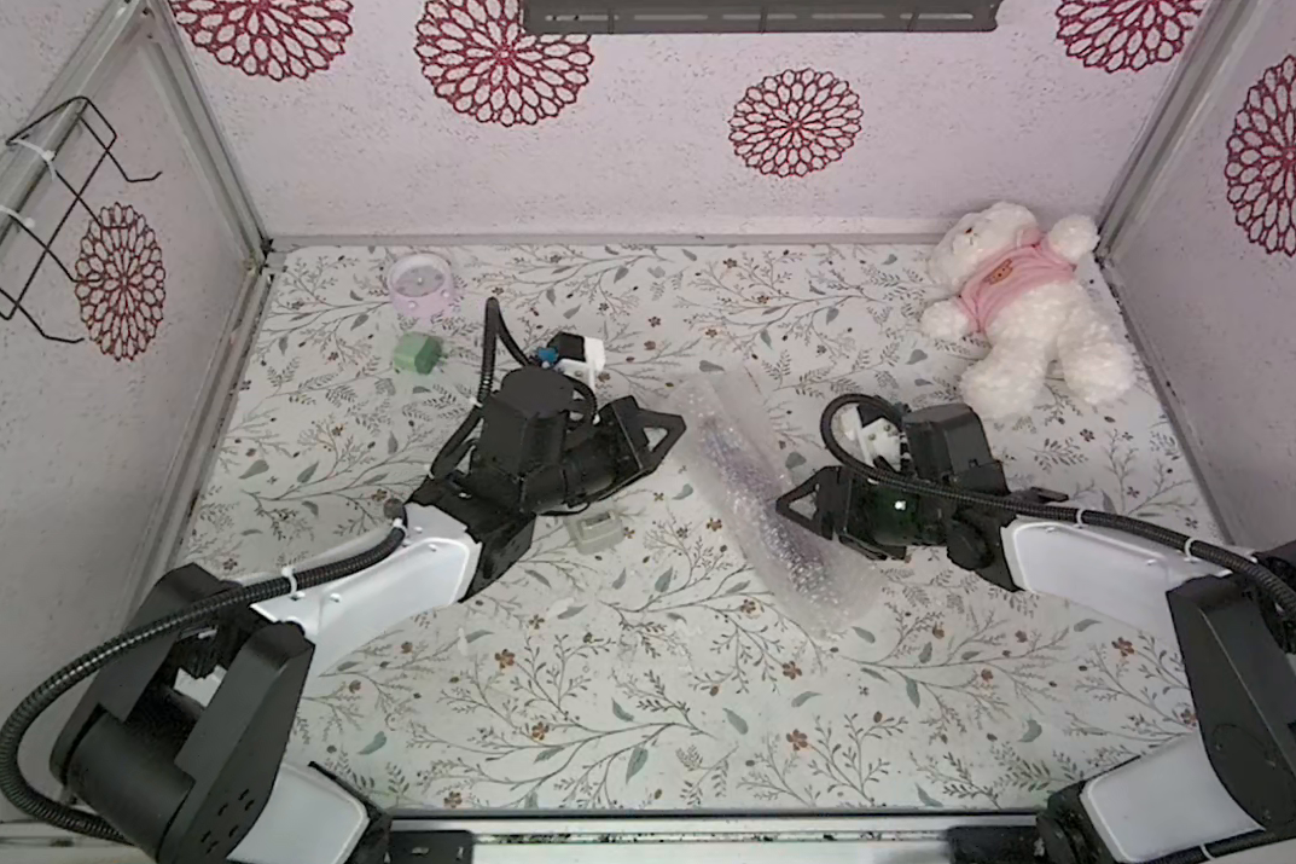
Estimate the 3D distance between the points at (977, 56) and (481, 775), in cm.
94.7
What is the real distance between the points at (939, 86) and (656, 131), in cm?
35.2
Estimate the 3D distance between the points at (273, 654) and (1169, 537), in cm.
51.5
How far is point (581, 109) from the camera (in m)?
1.125
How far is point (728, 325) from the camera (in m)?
1.148
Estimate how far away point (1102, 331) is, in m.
0.985
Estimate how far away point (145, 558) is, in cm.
99.8
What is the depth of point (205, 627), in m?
0.487
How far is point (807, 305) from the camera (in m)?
1.173
